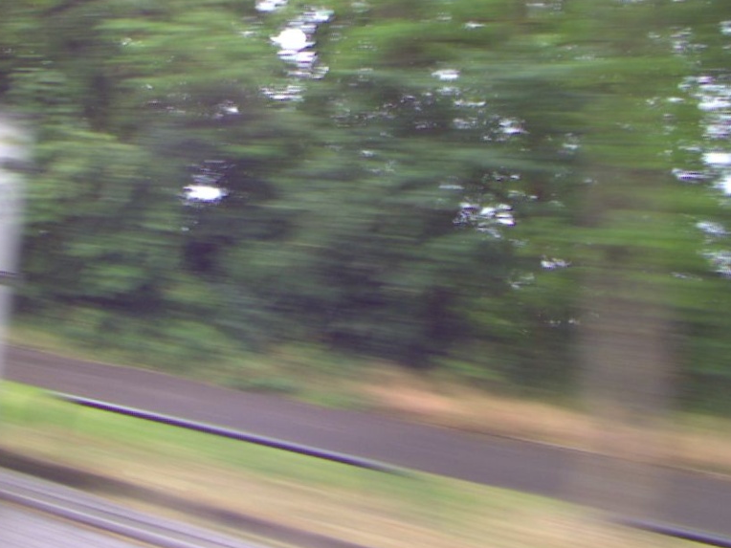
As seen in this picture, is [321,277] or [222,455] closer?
[222,455]

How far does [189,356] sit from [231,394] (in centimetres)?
144

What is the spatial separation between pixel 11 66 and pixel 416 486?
12.5 meters

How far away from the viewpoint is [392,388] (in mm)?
12216

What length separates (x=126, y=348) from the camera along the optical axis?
1343 cm

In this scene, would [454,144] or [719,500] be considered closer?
[719,500]

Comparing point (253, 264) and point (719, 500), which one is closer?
point (719, 500)

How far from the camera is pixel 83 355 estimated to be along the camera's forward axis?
1355cm

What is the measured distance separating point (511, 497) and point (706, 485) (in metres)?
3.19

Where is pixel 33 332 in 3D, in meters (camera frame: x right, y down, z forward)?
(-5.25, 0.88, 14.30)

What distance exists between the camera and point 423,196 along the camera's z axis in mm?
12341

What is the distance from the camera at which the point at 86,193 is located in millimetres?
13781

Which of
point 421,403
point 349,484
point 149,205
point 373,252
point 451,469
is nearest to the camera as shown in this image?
point 349,484

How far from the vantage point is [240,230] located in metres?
14.5

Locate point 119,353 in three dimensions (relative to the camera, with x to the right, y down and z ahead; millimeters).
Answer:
(-3591, 1111, 13401)

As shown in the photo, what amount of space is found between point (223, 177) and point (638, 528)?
10551mm

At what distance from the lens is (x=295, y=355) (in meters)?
13.3

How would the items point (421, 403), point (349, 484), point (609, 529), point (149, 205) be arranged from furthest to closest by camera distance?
point (149, 205)
point (421, 403)
point (349, 484)
point (609, 529)

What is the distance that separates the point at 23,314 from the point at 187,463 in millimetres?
10004

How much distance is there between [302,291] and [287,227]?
2.00 meters

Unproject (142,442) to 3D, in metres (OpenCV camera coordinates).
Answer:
(-1.82, 1.32, 7.50)

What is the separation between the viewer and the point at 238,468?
7.14 metres

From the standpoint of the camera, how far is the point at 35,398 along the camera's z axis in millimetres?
9096
